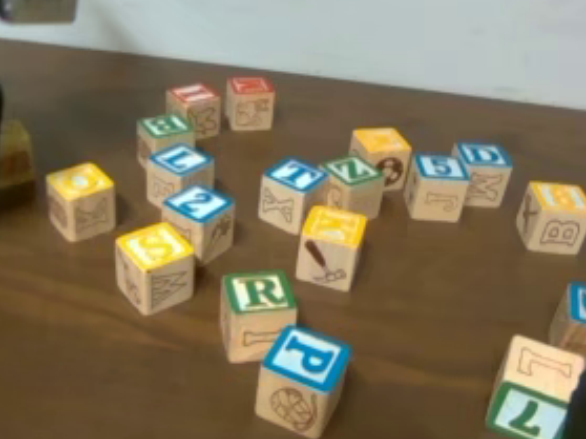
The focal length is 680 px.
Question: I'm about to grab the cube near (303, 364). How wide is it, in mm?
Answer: Best guess: 32 mm.

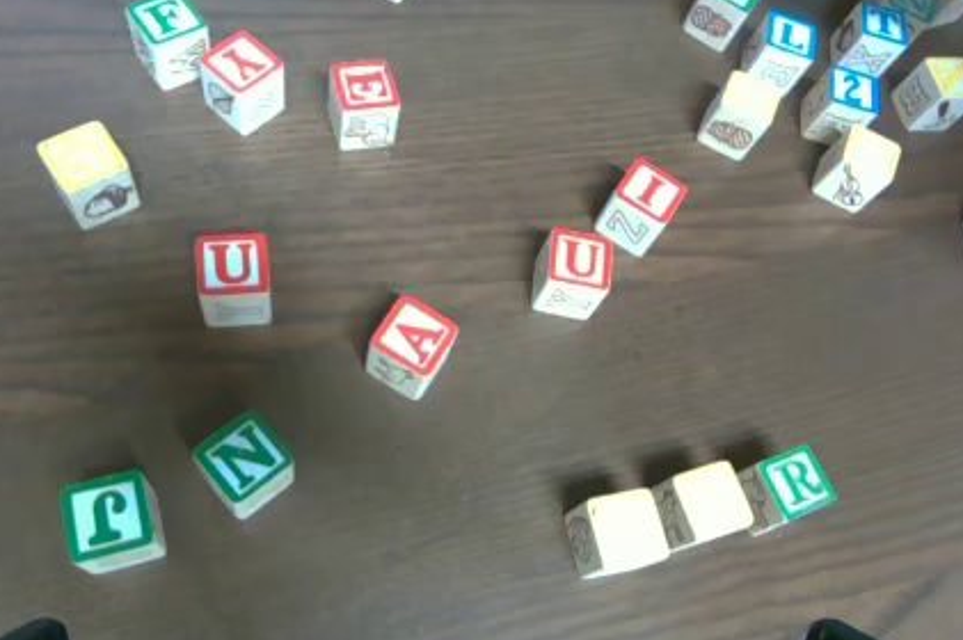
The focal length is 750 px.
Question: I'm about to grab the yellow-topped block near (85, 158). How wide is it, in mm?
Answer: Best guess: 30 mm.

